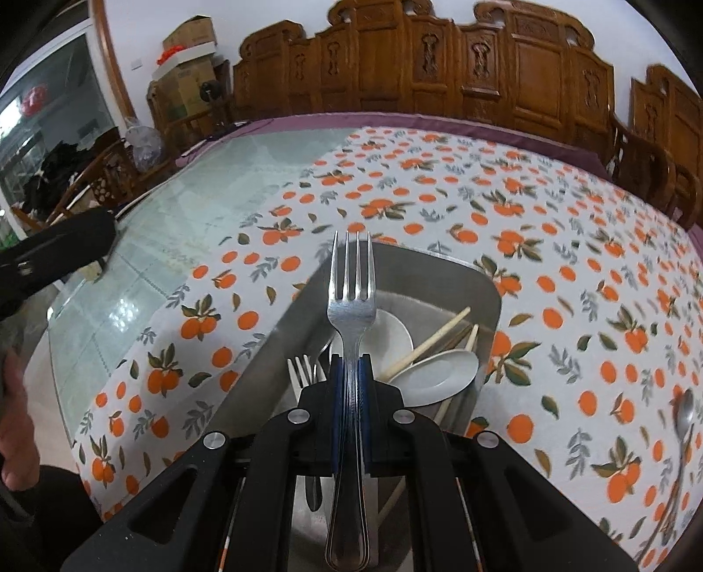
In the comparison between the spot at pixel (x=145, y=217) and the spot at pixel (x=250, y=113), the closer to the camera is the spot at pixel (x=145, y=217).
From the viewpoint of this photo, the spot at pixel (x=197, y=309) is 256 mm away.
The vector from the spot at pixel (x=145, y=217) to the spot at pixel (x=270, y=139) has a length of 380 mm.
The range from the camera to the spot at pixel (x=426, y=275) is 192 mm.
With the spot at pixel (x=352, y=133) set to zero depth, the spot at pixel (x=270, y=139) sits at 84 mm.
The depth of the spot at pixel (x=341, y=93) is 1062 mm.
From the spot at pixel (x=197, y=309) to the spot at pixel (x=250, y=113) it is 1711 mm.
